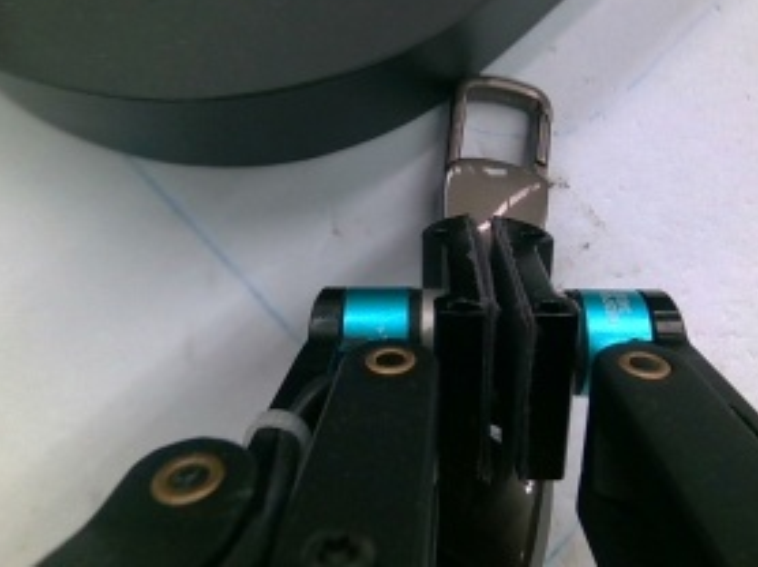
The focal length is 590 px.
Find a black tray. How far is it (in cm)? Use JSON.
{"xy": [203, 36], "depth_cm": 12.7}
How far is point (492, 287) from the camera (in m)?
0.085
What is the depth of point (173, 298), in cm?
11.5
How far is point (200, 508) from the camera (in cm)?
5.3
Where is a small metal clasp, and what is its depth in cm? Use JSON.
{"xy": [497, 178], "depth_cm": 10.3}
